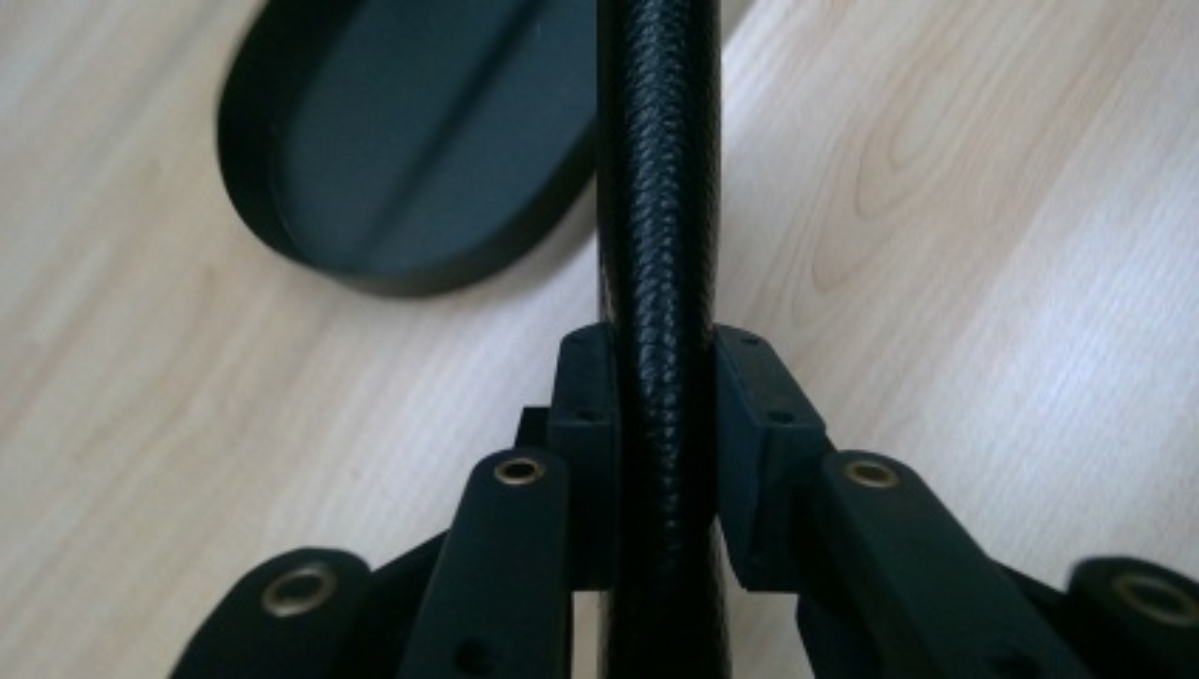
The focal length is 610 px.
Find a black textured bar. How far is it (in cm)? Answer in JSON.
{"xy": [657, 213], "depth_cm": 9.7}
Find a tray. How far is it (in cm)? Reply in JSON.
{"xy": [408, 140], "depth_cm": 25.7}
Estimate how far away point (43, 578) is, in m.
0.250
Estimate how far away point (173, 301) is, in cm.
26.6
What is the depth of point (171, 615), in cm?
23.5
